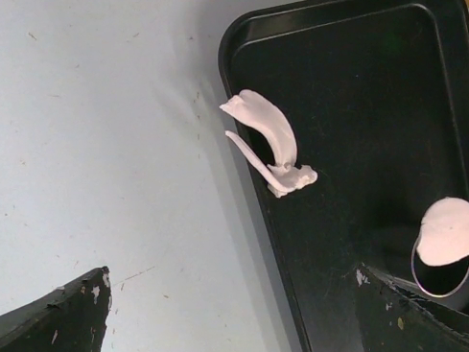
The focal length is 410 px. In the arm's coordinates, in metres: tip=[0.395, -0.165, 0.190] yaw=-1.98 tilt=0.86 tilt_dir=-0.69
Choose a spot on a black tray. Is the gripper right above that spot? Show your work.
Black tray: pixel (360, 63)
Spot straight below the gripper: (162, 237)
Error right in the picture ≈ 0.174 m
Error up in the picture ≈ 0.149 m
Picture right, in the arm's axes = (cos(yaw), sin(yaw)) = (cos(-1.98), sin(-1.98)) = (-0.398, -0.917)
Picture up, in the arm's axes = (-sin(yaw), cos(yaw)) = (0.917, -0.398)
Move = error right · picture right + error up · picture up = 0.174 · (-0.398, -0.917) + 0.149 · (0.917, -0.398) = (0.067, -0.219) m
New position = tip + move = (0.395, -0.165) + (0.067, -0.219) = (0.462, -0.384) m
Distance to move = √(0.067² + (-0.219)²) = 0.229 m
Lined up (within 0.02 m)? 0.229 ≥ 0.02, so no
